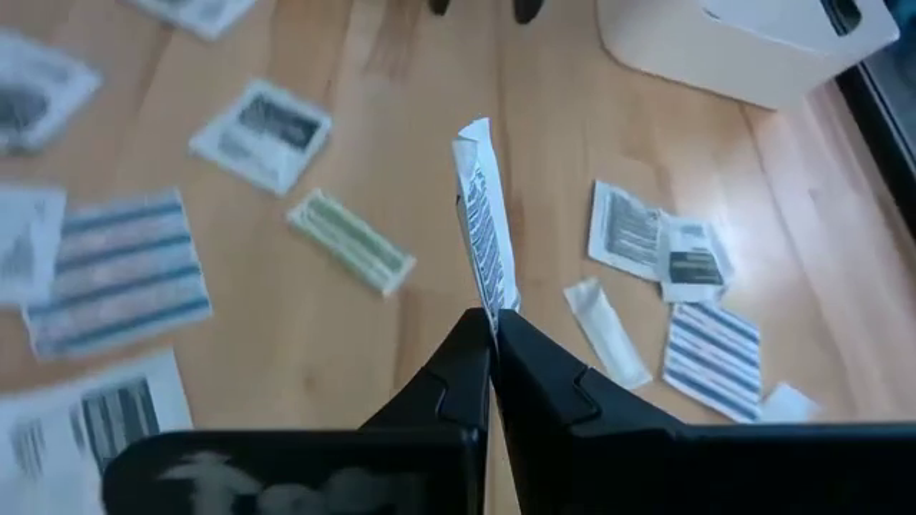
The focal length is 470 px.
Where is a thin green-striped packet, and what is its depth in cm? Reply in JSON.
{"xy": [319, 216], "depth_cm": 22.2}
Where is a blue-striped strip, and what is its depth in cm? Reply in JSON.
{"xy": [109, 291], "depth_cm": 18.1}
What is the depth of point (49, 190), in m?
0.190
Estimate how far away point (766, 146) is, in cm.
35.9
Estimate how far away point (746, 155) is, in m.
0.346
